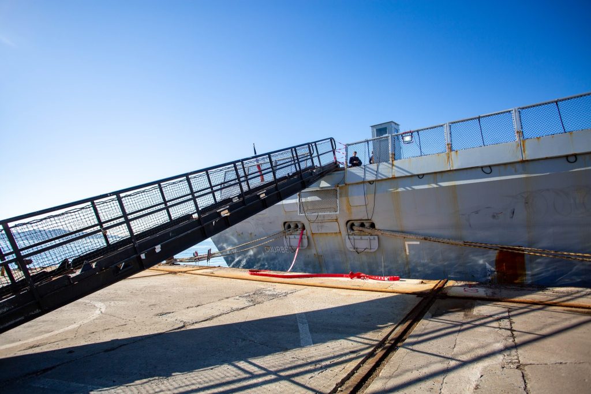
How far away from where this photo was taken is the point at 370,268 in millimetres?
11273

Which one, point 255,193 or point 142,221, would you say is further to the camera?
point 255,193

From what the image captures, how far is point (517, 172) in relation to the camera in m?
8.62

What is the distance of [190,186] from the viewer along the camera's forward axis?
288 inches

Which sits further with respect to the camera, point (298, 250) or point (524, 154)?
point (298, 250)

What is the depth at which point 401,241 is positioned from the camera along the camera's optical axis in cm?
1052

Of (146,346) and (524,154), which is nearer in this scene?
(146,346)

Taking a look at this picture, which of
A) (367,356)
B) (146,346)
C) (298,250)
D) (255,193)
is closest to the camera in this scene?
(367,356)

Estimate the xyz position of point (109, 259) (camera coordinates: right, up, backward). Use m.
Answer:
(-3.28, -1.10, -5.91)

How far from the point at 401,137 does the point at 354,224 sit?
3276 mm

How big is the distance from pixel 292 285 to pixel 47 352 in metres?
5.41

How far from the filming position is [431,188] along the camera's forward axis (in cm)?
975

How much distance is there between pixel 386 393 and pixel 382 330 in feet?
5.86

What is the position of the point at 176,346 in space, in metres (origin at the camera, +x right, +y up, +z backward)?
(-1.88, -2.36, -5.27)

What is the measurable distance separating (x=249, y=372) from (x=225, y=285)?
5679 millimetres

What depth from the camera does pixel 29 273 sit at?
198 inches

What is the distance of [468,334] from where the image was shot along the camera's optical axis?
489cm

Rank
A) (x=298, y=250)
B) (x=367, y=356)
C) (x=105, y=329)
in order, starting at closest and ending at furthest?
(x=367, y=356) → (x=105, y=329) → (x=298, y=250)

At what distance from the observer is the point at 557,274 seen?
27.8 ft

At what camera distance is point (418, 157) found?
10.1 meters

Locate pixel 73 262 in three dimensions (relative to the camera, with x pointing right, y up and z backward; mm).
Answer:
(-3933, -1156, -5914)

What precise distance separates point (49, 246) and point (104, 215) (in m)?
0.94

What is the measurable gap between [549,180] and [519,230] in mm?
1438
